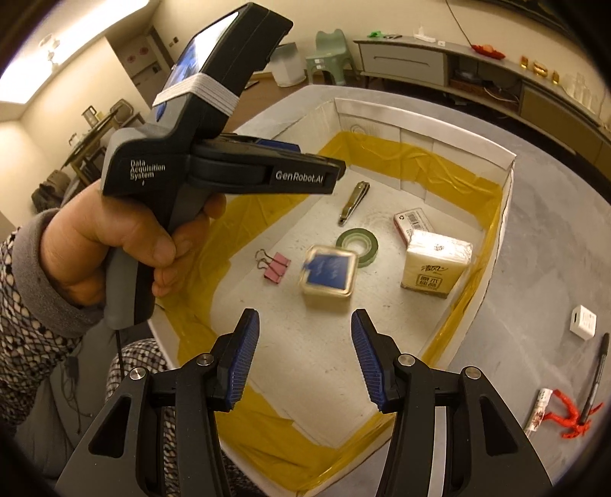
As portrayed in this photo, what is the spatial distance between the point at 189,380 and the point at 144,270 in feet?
0.300

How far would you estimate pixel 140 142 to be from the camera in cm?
6.8

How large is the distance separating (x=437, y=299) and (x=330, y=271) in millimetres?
118

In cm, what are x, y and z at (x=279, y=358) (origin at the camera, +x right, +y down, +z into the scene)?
(-2.4, 11.0, 22.8)

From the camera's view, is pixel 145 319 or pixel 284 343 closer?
pixel 145 319

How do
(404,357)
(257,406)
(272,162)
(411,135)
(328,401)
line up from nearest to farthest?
(404,357) < (272,162) < (257,406) < (328,401) < (411,135)

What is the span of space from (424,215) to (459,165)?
0.076 metres

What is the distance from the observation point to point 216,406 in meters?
0.064

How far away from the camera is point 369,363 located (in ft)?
0.283

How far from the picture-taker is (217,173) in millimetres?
91

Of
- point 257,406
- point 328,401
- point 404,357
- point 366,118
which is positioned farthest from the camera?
point 366,118

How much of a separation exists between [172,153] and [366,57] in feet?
5.854

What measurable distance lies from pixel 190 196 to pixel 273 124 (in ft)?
1.580

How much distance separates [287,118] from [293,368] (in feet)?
1.751

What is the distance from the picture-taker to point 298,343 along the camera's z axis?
232 millimetres

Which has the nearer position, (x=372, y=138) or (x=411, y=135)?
(x=411, y=135)

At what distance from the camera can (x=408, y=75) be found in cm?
109.5

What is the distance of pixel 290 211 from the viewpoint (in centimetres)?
30.1

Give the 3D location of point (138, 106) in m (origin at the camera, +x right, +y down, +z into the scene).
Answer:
(-2.928, -2.607, 2.802)

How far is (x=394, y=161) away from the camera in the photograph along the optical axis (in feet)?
0.861

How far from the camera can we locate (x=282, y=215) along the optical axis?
0.293 m

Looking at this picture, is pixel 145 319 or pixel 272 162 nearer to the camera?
pixel 272 162

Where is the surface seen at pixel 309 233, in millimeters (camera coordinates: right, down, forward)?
(9, -25, 302)
